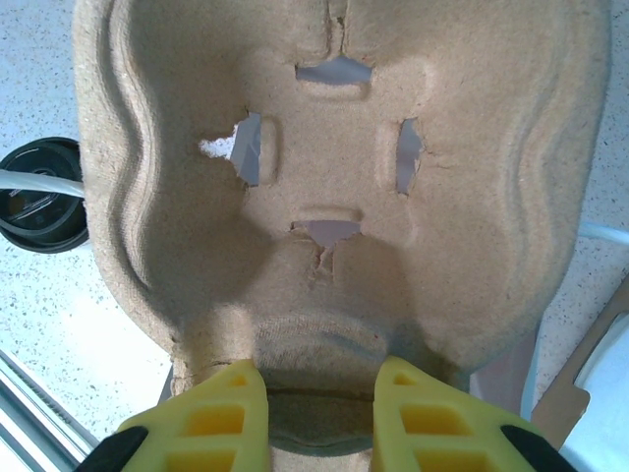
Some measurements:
[request] How far apart are the surface at (x=594, y=376) and the brown moulded-pulp cup carrier at (x=324, y=147) in real space, point to point?
[reply] approx. 326 mm
[request] For the log: distance between the surface at (x=260, y=284) and the surface at (x=447, y=413)?
[reply] approx. 54 mm
[request] For this image, determine the depth of the brown moulded-pulp cup carrier at (x=324, y=147).
[reply] approx. 116 mm
[request] Between the surface at (x=447, y=413) and the surface at (x=260, y=284), which is at greater depth?
[reply] the surface at (x=260, y=284)
[request] At what distance from the camera does the surface at (x=212, y=130) appear?
[reply] approx. 101 mm
[request] Figure out the depth difference between the surface at (x=594, y=376) and the closer surface at (x=135, y=41)
[reply] approx. 231 mm
